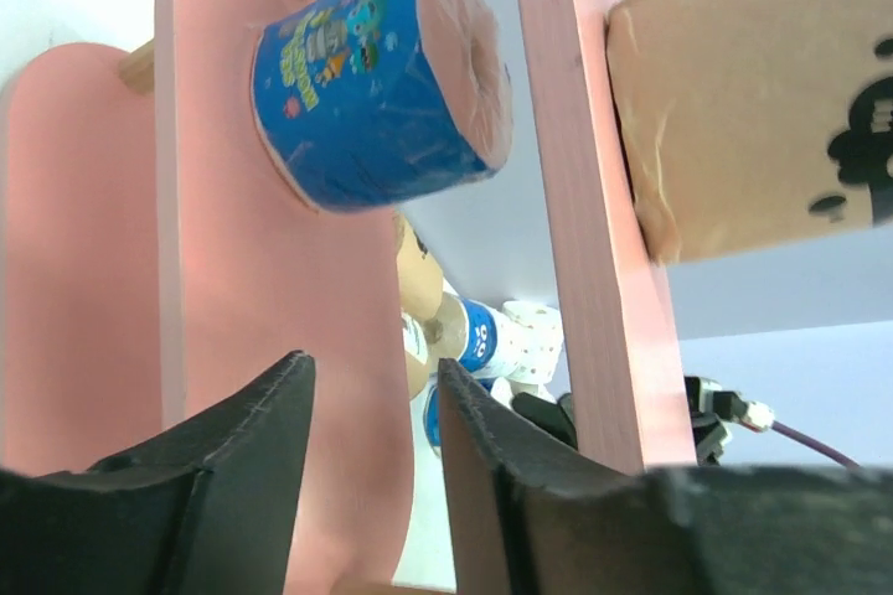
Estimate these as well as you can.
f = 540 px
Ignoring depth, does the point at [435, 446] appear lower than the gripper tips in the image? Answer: Yes.
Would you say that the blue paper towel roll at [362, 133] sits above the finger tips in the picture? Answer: Yes.
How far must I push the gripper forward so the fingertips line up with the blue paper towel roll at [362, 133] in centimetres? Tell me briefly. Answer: Around 14 centimetres forward.
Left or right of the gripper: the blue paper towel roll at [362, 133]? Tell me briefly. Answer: Left, that's it.
